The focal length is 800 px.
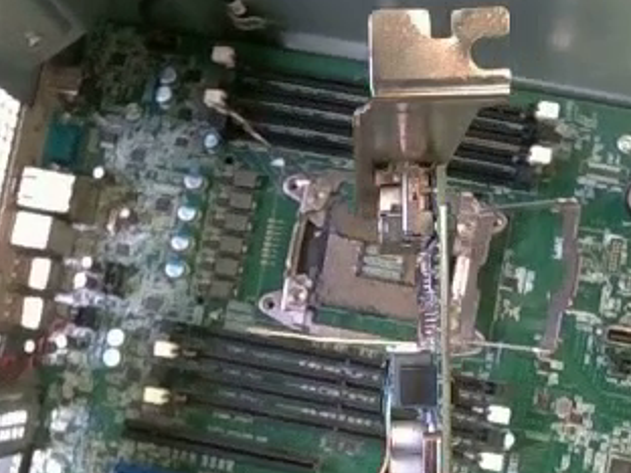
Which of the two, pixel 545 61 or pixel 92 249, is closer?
pixel 545 61

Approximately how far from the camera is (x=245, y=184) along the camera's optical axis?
0.367 metres

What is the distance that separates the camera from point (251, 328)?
0.360 meters

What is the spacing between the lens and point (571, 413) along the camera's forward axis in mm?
336

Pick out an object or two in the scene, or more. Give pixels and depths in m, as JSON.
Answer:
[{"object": "gpu", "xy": [429, 85], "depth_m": 0.126}]

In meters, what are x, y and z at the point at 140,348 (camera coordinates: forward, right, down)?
(0.365, -0.080, 0.052)

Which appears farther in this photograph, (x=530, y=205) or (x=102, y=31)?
(x=102, y=31)

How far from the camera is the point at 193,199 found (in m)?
0.374

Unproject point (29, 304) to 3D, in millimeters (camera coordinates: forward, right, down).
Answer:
(359, -128, 31)

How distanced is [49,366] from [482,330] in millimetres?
199

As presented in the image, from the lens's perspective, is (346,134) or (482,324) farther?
(346,134)

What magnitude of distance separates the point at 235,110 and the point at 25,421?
6.67 inches

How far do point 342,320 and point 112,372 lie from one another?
109 millimetres

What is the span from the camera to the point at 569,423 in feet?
1.100

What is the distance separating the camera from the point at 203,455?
0.352 meters

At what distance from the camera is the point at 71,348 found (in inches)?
14.51

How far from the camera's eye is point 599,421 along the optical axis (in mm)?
334
